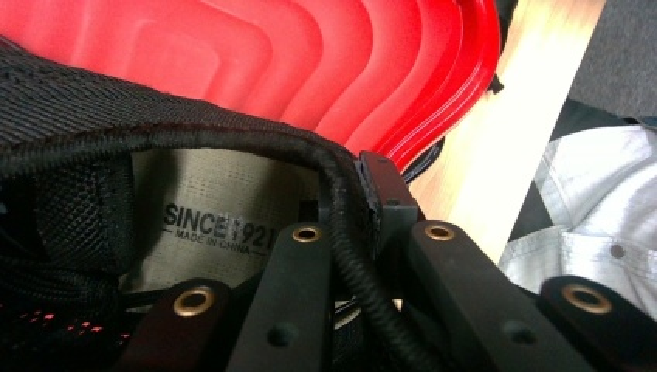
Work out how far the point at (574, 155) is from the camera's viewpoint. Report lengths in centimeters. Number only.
50.5
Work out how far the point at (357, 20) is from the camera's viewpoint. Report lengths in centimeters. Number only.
17.8
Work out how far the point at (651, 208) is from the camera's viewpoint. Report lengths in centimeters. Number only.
40.7
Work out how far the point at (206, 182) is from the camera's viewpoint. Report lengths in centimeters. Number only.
13.7
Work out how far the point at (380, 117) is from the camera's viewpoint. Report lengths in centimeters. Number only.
18.7
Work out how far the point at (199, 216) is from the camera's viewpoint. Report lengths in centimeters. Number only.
14.4
